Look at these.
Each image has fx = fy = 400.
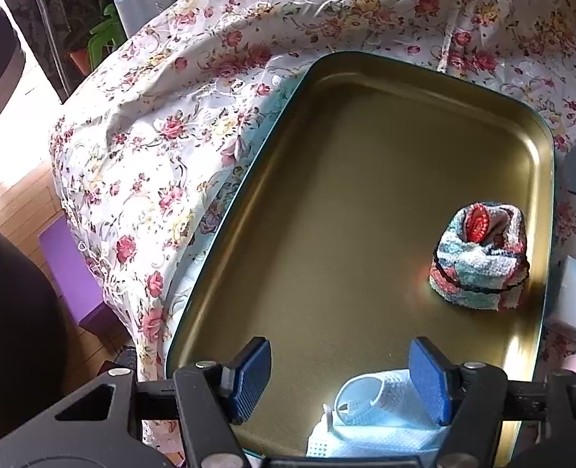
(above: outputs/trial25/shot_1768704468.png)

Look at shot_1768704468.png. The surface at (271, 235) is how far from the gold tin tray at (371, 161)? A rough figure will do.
approx 9 cm

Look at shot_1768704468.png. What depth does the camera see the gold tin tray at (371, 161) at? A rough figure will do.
Looks like 29 cm.

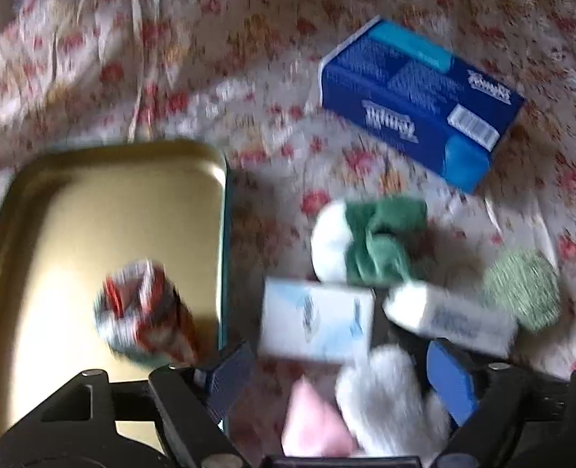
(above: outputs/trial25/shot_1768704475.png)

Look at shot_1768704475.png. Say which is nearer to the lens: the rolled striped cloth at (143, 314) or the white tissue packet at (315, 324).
The rolled striped cloth, by the look of it.

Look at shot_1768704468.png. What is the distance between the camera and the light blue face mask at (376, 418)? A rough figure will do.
Approximately 16 cm.

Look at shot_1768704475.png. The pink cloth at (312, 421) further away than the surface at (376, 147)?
No

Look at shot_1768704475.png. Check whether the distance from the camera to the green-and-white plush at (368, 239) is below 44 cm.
Yes

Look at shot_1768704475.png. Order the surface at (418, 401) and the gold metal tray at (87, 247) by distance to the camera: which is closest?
The surface at (418, 401) is in front.

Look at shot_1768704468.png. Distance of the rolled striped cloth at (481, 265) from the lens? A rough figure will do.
Approximately 19 cm.

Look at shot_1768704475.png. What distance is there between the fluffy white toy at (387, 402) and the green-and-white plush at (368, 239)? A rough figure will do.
Estimated: 10 cm.

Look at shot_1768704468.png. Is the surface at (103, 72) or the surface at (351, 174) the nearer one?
That would be the surface at (351, 174).

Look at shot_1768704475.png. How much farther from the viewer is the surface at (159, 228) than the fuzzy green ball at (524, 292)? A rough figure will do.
7 cm more distance.

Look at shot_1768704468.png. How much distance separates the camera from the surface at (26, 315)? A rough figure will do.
The surface at (26, 315) sits about 49 cm away.

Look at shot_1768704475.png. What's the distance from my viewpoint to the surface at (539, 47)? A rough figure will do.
I'd say 43 cm.

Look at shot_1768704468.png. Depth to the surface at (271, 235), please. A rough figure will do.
27 cm or so.

